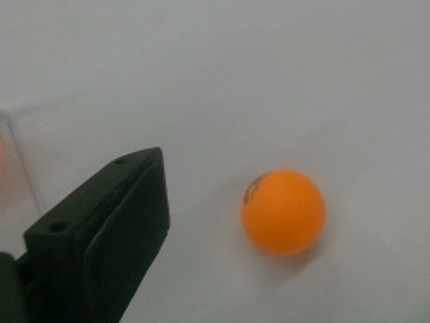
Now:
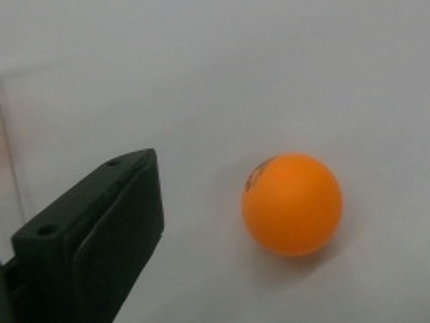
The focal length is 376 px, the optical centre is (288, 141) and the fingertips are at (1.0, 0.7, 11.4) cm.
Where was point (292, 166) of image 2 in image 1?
[282, 180]
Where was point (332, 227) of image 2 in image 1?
[318, 229]
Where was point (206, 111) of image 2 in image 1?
[202, 136]
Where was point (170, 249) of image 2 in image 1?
[176, 256]
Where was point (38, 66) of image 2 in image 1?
[47, 103]
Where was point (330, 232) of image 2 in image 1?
[317, 233]
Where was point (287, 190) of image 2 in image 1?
[278, 200]
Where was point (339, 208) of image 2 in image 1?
[323, 212]
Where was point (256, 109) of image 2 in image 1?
[245, 132]
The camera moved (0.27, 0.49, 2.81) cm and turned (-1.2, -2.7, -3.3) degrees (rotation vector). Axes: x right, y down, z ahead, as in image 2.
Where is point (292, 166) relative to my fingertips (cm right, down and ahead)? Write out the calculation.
Match in image 1: (282, 180)
Lens distortion: small
Corrected for the turn = (282, 180) rotated by (1.2, 2.7, 3.3) degrees = (298, 172)
Disparity in x = 298 - 292 = 6 px, too small to triangulate
Depth ~ 13.9 cm
Right of the camera = (x - centre x) * depth / focal length = (292 - 288) * 13.9 / 376 = 0.1 cm
Down from the camera = (y - centre y) * depth / focal length = (166 - 141) * 13.9 / 376 = 0.9 cm
Offset = (right, down, depth) - fingertips = (0.1, 0.9, 13.9) - (1.0, 0.7, 11.4) = (-0.9, 0.2, 2.5) cm
Between the fingers? no
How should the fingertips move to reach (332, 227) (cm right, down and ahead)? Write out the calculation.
Match in image 1: (318, 229)
Lens distortion: small
Corrected for the turn = (318, 229) rotated by (1.2, 2.7, 3.3) degrees = (331, 223)
Disparity in y = 223 - 227 = -4 px, too small to triangulate
Depth ~ 14.1 cm
Right of the camera = (x - centre x) * depth / focal length = (332 - 288) * 14.1 / 376 = 1.6 cm
Down from the camera = (y - centre y) * depth / focal length = (227 - 141) * 14.1 / 376 = 3.2 cm
Offset = (right, down, depth) - fingertips = (1.6, 3.2, 14.1) - (1.0, 0.7, 11.4) = (0.6, 2.5, 2.7) cm
Between the fingers? no
